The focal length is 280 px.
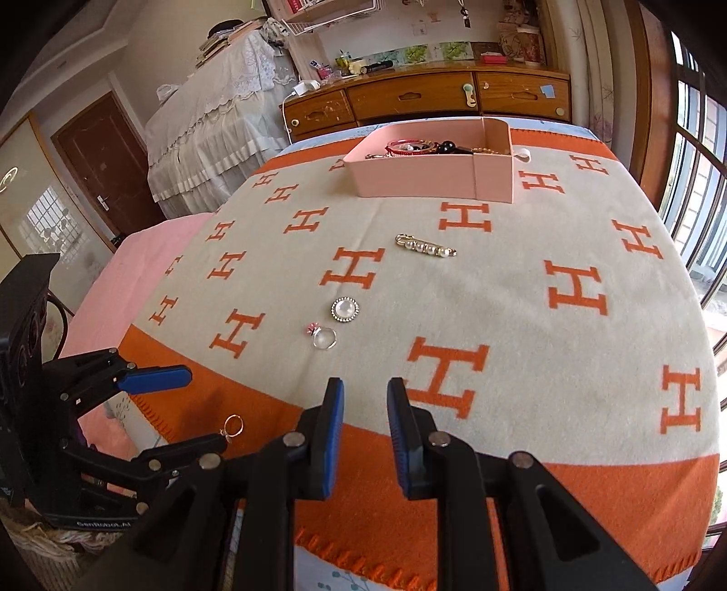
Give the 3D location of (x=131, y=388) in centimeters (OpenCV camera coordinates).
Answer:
(-16.5, 5.3, 14.1)

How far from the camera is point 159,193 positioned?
5.446ft

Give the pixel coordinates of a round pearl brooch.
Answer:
[345,309]

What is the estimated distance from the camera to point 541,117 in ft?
2.060

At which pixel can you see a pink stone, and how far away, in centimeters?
(323, 337), 19.2 centimeters

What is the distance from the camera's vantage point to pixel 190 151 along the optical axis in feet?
3.993

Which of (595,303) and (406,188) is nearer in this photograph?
(595,303)

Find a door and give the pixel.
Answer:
(110, 164)

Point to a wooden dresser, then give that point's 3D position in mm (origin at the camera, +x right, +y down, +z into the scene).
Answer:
(426, 100), at (223, -767, 765)

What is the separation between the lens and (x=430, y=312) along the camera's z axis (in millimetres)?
178

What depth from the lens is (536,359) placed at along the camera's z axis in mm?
136

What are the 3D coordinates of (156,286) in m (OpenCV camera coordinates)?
(-0.333, -0.043, 0.354)

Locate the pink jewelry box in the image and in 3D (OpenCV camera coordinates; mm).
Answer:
[430, 179], at (64, -129, 240)

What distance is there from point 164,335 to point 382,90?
104.8cm

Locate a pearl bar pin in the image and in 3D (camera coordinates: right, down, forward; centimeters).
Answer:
[426,245], at (4.9, -5.3, 21.0)

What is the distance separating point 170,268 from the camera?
37.0 cm

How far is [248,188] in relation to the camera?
0.456 meters

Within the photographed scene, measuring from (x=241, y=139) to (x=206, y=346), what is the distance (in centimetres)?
129.3

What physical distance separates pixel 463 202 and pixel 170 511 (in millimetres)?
287

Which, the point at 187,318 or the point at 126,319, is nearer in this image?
the point at 187,318

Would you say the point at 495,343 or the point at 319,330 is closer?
the point at 495,343

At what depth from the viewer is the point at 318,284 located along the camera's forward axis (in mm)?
227

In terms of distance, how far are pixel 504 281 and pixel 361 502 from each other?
0.535ft
